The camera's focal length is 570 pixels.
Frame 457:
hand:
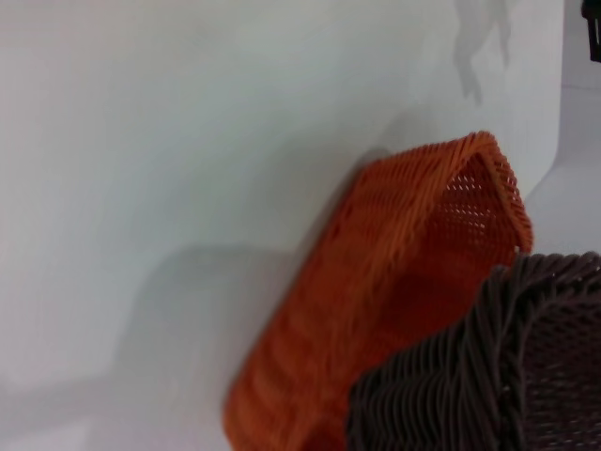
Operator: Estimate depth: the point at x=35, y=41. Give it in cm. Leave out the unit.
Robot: 23.4
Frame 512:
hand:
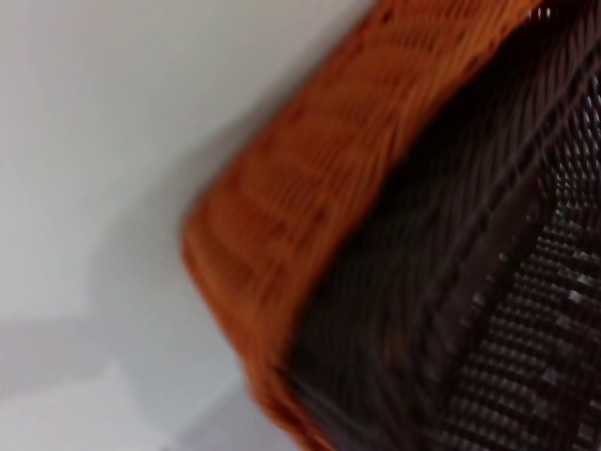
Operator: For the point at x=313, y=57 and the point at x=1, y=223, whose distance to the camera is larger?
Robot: point at x=313, y=57
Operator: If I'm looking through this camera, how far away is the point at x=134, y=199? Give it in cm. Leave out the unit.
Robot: 23.6
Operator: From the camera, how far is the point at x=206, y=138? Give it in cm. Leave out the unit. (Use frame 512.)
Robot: 24.8
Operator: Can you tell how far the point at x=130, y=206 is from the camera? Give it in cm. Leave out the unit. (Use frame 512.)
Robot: 23.6
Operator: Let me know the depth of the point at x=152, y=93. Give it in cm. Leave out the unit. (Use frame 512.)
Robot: 21.4
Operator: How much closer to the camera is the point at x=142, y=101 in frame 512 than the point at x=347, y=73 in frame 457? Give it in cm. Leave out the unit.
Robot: 17.1
